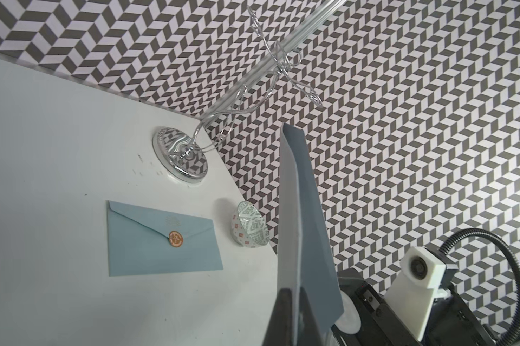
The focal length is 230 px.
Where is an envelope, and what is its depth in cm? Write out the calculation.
Position in the image: (141, 251)
Edges: (163, 211), (166, 272)
Span in pixels = sqrt((166 - 163)**2 + (272 - 211)**2) = 61 px
Physical span ~ 10.6 cm
Distance = focal length * physical span / span in pixels = 230 * 10.6 / 61 = 40.0 cm
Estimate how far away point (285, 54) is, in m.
0.776
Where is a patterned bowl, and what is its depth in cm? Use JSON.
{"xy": [251, 219], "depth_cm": 62.5}
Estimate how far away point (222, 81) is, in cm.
74.6
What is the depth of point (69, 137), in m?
0.381
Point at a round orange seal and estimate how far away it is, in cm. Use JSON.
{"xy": [174, 237], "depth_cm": 43.7}
